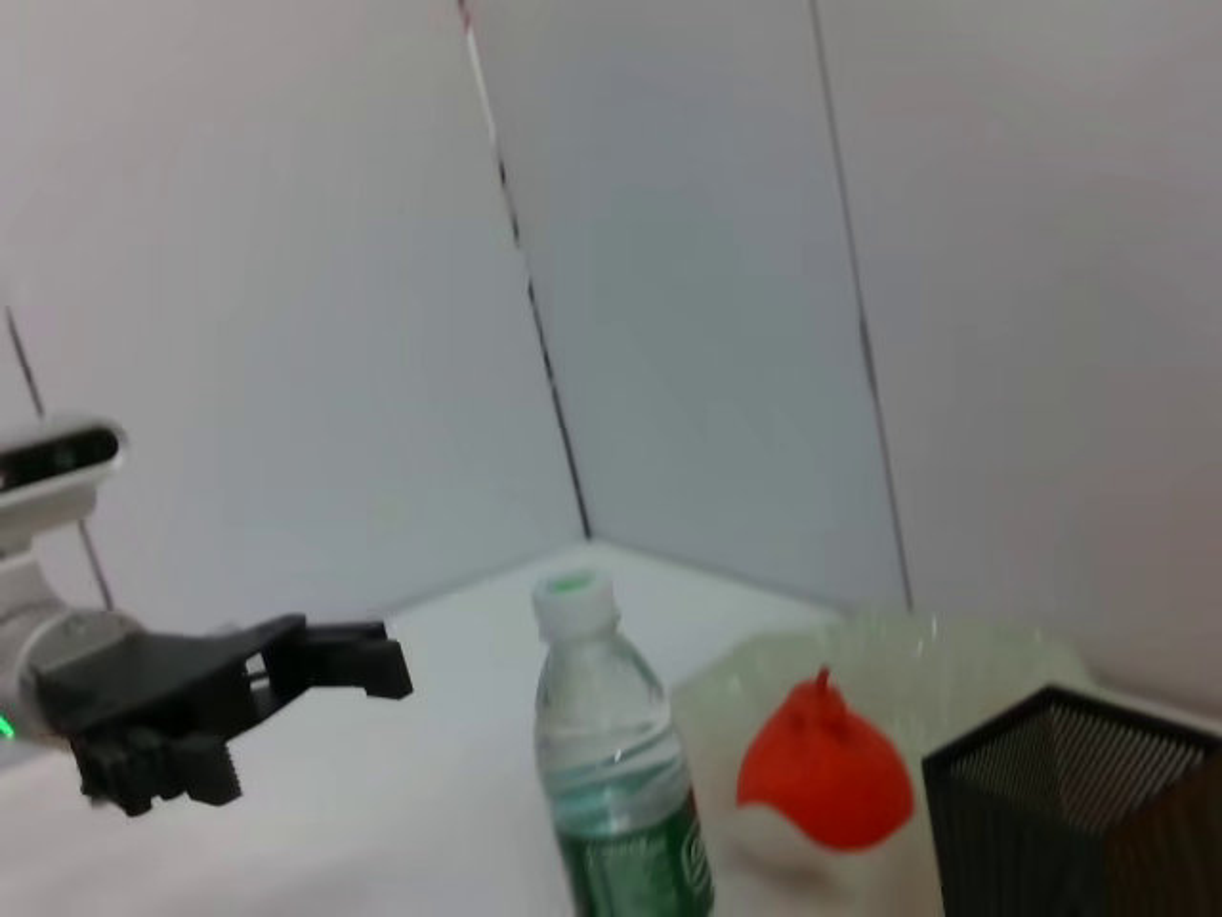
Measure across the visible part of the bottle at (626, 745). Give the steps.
True span ≈ 5.8 cm
Opposite edges: (536, 767), (678, 734)
Apparent span = √((678 - 536)² + (767 - 734)²) = 146 px
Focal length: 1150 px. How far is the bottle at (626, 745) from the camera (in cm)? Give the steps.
Depth = focal length × true span / apparent span = 1150 × 5.8 / 146 = 45.7 cm
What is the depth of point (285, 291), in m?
0.921
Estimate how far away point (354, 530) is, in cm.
97.5
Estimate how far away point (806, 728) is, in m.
0.533
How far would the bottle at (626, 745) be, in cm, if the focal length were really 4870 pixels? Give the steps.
Depth = focal length × true span / apparent span = 4870 × 5.8 / 146 = 193.5 cm
